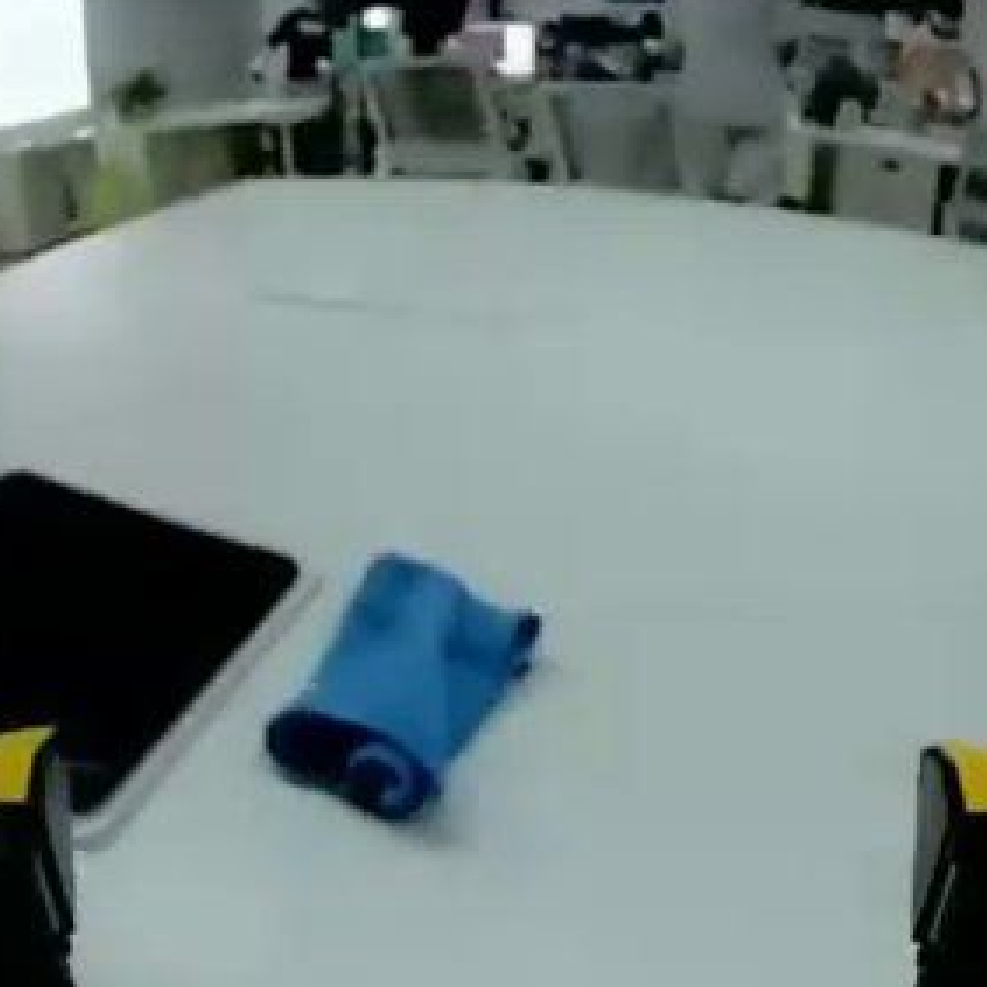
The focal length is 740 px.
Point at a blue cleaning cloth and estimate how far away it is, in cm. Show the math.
Position in the image: (428, 656)
Opposite edges: (332, 644), (474, 734)
Apparent span = sqrt((474 - 332)^2 + (734 - 644)^2) = 168 px
True span: about 5.8 cm
Distance from the camera = focal length * true span / apparent span = 740 * 5.8 / 168 = 25.5 cm
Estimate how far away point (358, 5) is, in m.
3.817
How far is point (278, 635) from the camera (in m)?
0.284
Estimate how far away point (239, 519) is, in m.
0.358
